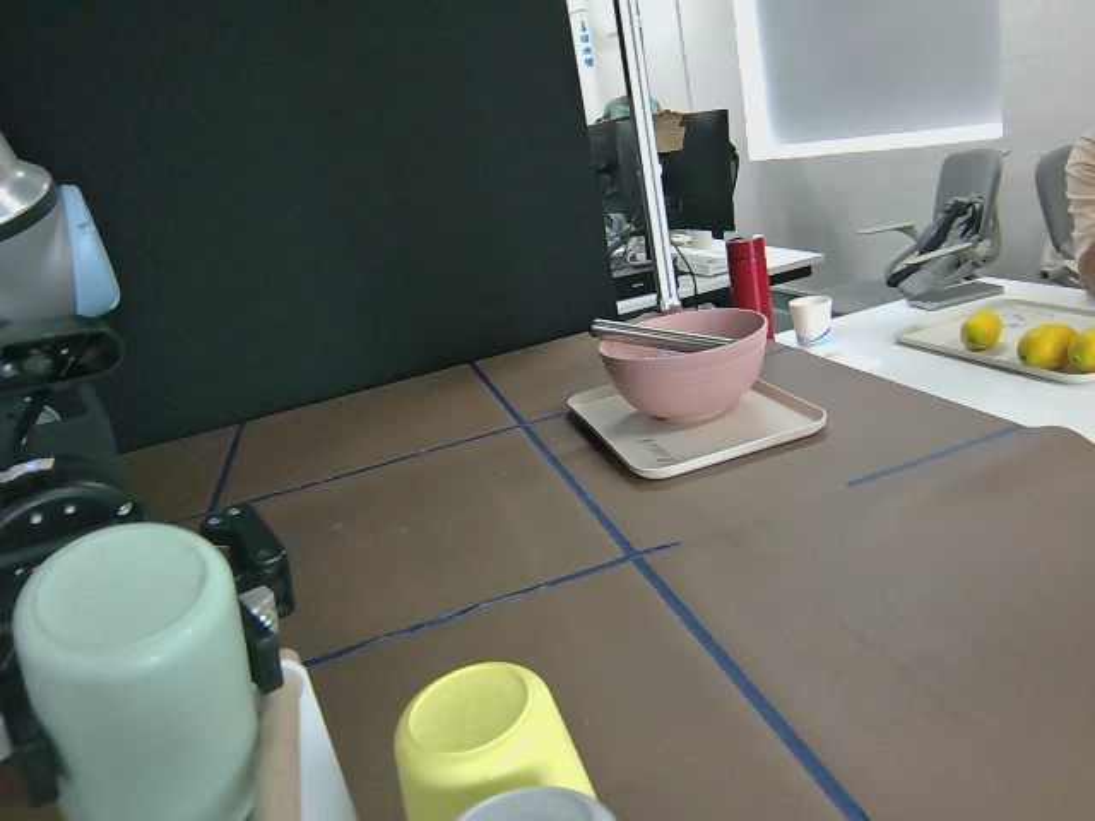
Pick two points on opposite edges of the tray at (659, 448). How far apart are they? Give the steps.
True size ≈ 25.8 cm
Edge pixels: (597, 433), (822, 425)
Size in pixels = √((822 - 597)² + (433 - 425)²) = 225 px
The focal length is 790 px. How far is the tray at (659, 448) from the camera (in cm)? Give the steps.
Depth = focal length · true size / size in pixels = 790 · 25.8 / 225 = 90.6 cm
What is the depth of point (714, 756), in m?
0.442
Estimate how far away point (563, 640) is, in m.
0.573
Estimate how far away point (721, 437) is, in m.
0.861
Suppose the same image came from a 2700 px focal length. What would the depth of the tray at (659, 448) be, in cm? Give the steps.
Depth = focal length · true size / size in pixels = 2700 · 25.8 / 225 = 309.6 cm
